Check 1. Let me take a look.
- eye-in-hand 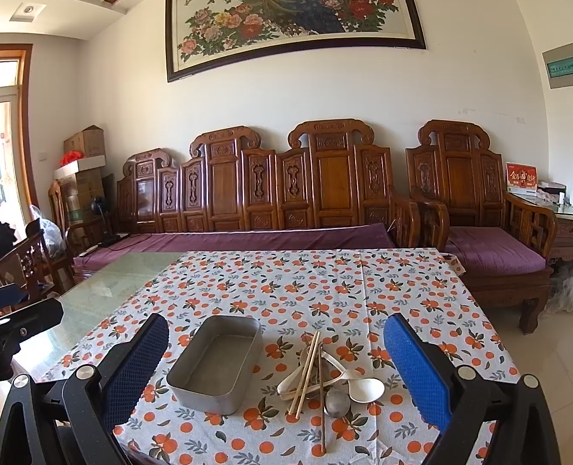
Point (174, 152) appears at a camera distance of 1794 mm.
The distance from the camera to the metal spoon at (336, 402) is 336 mm.
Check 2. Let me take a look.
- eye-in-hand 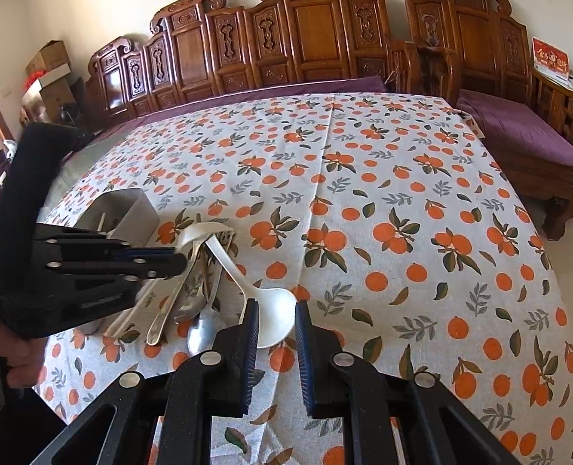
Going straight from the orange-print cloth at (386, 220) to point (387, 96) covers 458 mm.
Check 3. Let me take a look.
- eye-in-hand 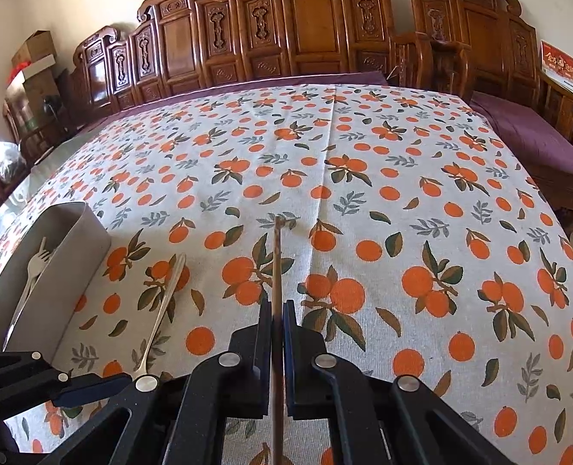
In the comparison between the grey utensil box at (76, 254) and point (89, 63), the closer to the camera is the grey utensil box at (76, 254).
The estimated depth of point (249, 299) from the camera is 184 mm.
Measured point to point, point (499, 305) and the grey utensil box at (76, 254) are 369 mm apart.
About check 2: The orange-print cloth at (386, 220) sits 280 mm from the camera.
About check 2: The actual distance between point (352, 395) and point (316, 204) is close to 268 mm.
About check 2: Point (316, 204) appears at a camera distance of 316 mm.
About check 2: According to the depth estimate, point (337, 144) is 414 mm from the camera.
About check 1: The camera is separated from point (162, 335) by 103 mm.
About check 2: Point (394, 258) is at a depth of 243 mm.
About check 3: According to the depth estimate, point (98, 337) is 169 mm from the camera.
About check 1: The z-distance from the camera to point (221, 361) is 460 mm.
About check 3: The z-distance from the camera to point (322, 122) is 377 mm.
